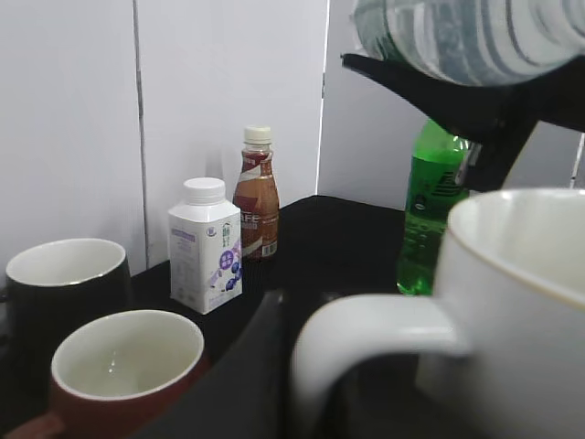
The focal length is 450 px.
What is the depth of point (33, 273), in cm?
35.8
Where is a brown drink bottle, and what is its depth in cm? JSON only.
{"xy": [256, 206], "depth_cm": 56.7}
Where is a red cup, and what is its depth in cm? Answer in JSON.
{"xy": [128, 366], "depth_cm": 29.3}
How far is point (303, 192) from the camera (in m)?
0.889
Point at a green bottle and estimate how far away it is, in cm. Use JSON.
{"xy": [430, 210], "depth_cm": 44.6}
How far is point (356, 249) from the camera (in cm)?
65.8
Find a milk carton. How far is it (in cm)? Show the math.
Pixel: (206, 242)
Opposite edges: (202, 177), (207, 312)
Size in pixels = sqrt((207 - 202)^2 + (312 - 177)^2) = 135 px
Physical size ≈ 14.0 cm
Distance = focal length * physical size / size in pixels = 450 * 14.0 / 135 = 46.7 cm
